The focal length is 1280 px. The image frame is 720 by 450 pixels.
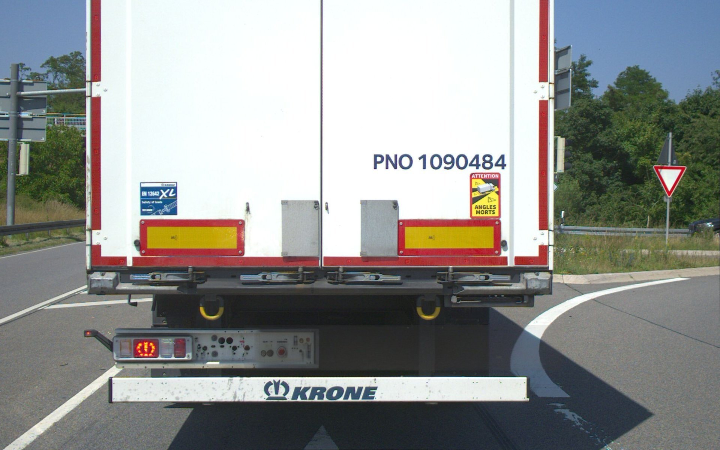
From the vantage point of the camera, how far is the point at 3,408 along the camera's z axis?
9.53 meters

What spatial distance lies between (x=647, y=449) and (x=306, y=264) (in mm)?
2708

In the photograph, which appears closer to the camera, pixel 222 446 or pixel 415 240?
pixel 415 240

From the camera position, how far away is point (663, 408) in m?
9.84

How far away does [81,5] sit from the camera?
269 inches

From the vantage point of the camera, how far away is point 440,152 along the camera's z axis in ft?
24.4

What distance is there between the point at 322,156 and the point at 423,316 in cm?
206

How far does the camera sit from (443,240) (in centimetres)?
697

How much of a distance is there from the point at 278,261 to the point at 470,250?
114 cm

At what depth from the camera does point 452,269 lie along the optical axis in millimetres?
6974

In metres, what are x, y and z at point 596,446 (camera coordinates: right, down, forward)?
(1.53, 1.44, 8.26)

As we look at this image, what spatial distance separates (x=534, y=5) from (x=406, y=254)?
152 cm

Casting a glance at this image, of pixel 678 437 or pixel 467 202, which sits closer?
pixel 467 202

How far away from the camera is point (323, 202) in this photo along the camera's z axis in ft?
24.1

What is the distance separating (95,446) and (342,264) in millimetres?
2058

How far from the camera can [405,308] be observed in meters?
8.98

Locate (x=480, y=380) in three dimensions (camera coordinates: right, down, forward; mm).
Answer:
(898, 1155, 9360)

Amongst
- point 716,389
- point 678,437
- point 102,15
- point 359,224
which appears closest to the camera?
point 102,15

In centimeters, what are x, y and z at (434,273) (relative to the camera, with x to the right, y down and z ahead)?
(42, 28, 697)

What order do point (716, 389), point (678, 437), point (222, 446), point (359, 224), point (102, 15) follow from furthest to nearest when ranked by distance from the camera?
1. point (716, 389)
2. point (678, 437)
3. point (222, 446)
4. point (359, 224)
5. point (102, 15)

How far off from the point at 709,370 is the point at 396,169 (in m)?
5.97

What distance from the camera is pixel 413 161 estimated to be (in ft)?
24.0
